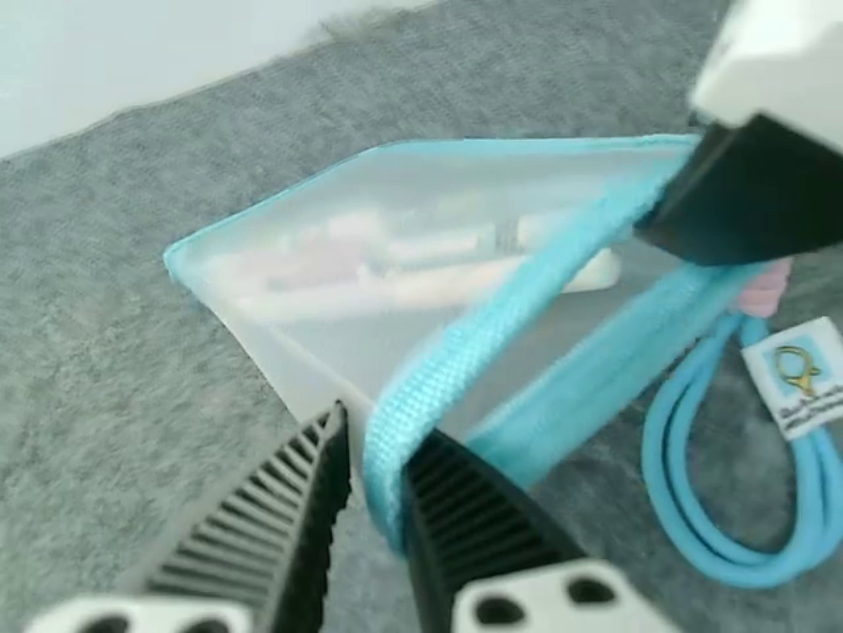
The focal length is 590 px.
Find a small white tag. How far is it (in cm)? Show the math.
Pixel: (793, 391)
Endpoints: (784, 330), (828, 421)
Size in the image = sqrt((828 - 784)^2 + (421 - 330)^2) = 101 px
Physical size: about 3.1 cm
Distance = focal length * physical size / size in the image = 590 * 3.1 / 101 = 18.1 cm
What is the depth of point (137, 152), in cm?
34.1
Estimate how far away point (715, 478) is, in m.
0.170
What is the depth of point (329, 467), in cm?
10.9
